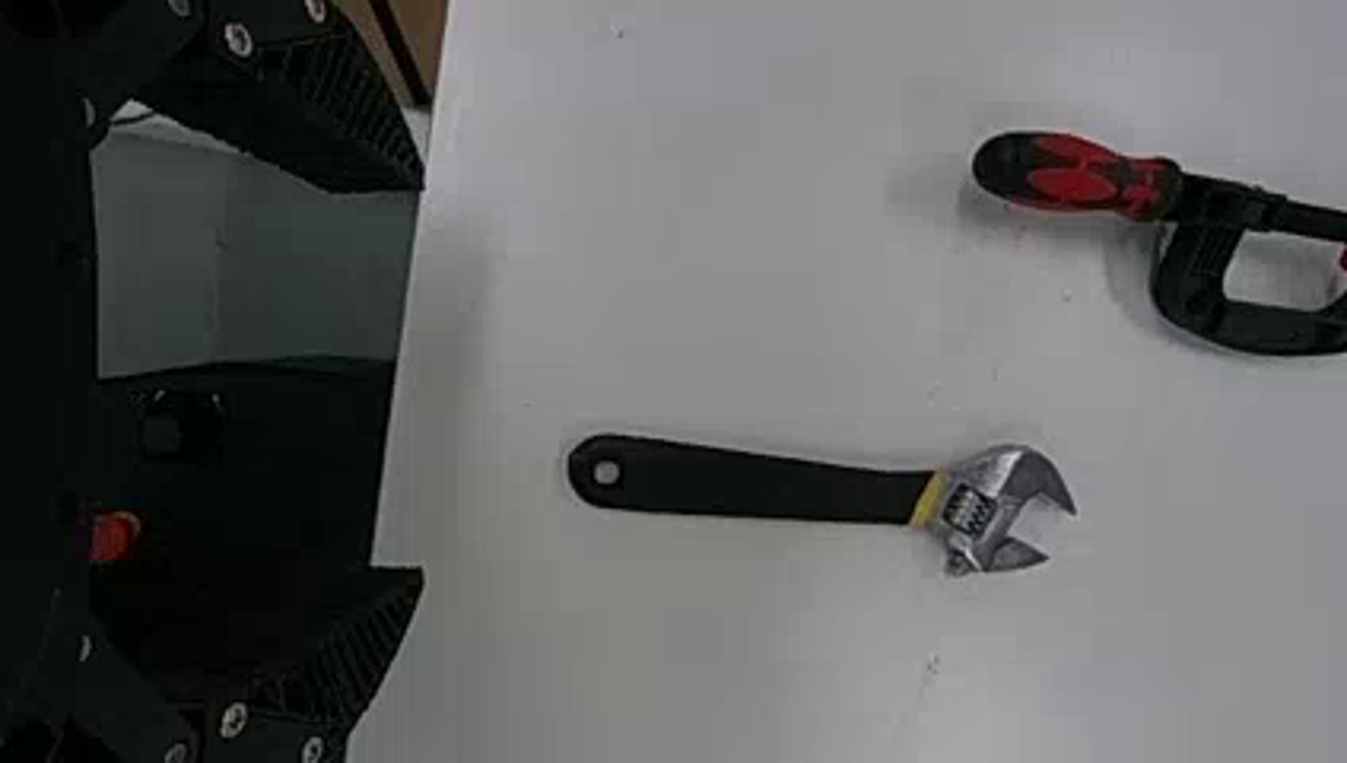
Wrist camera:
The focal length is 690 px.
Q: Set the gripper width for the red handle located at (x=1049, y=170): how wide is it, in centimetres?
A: 2.2cm
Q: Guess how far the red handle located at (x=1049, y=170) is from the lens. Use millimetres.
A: 231mm
